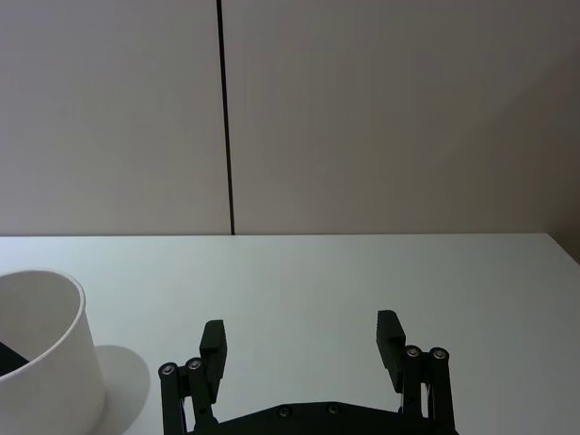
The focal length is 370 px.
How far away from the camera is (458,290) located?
0.46 m

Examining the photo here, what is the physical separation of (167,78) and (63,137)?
0.461 feet

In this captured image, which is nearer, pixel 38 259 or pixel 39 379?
pixel 39 379

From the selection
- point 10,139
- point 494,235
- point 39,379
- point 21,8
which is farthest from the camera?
point 494,235

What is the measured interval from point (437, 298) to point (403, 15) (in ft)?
1.04

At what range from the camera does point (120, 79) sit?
37.4 centimetres

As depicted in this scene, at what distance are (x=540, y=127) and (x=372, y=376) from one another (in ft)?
1.15

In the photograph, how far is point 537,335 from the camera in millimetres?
423

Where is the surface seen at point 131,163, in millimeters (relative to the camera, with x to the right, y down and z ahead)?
(-186, -63, 434)

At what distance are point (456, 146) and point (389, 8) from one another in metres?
0.18

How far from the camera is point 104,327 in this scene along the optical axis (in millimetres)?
391

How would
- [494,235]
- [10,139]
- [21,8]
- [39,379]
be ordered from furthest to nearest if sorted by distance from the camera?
[494,235] → [10,139] → [21,8] → [39,379]

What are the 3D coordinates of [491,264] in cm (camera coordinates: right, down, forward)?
(27.3, 6.3, 49.8)

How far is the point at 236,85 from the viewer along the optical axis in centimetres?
38.4

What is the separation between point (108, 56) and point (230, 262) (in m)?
0.26

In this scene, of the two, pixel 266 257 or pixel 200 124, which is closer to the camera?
pixel 200 124

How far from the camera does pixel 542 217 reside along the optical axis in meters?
0.53

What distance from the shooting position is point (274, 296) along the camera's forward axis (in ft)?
1.43

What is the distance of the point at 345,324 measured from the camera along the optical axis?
16.25 inches

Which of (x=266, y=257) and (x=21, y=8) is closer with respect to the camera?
(x=21, y=8)

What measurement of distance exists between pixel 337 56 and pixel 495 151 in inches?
9.26

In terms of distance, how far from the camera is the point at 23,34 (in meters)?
0.34

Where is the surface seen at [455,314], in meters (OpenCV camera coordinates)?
(0.194, 0.115, 0.432)
